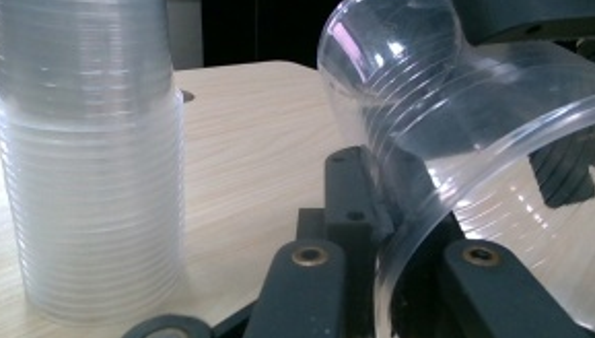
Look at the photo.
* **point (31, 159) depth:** 169 mm
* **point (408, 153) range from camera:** 85 mm
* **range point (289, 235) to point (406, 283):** 200 mm
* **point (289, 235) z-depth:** 275 mm
